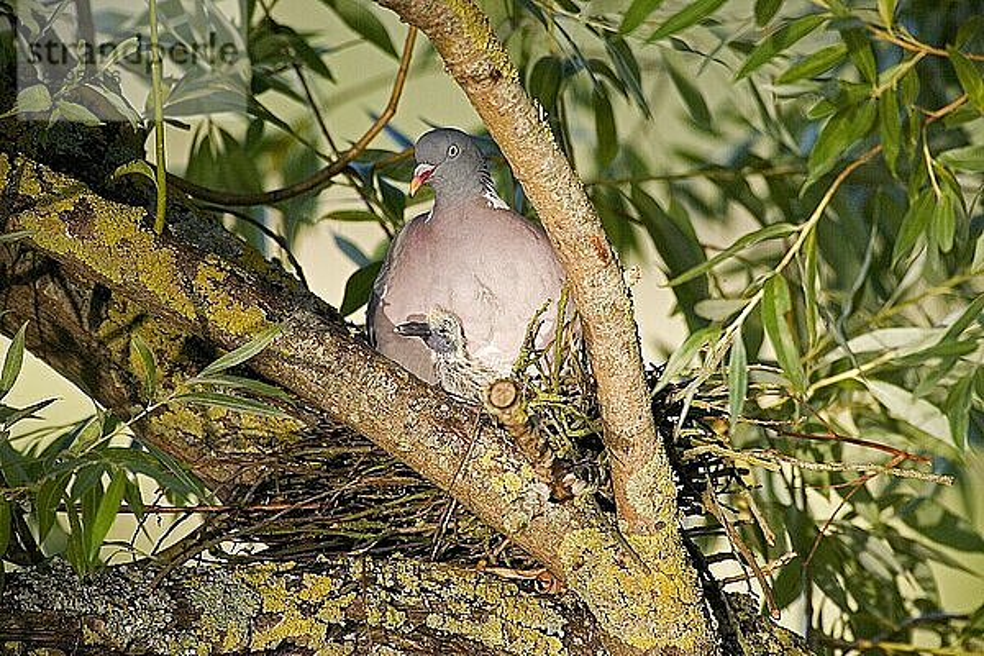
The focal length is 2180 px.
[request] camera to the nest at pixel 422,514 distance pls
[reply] 4.9 ft.
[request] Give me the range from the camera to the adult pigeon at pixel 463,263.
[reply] 5.1 ft or so.
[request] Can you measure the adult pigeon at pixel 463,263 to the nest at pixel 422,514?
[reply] They're about 0.6 ft apart.
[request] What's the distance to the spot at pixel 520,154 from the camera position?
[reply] That's 4.1 ft.
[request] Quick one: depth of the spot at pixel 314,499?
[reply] Around 5.0 ft.
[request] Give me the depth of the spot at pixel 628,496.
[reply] 4.5 ft or so.
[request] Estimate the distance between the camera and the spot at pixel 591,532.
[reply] Close to 4.5 ft.
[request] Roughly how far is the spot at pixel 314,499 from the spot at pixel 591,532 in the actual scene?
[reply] They're about 0.8 ft apart.
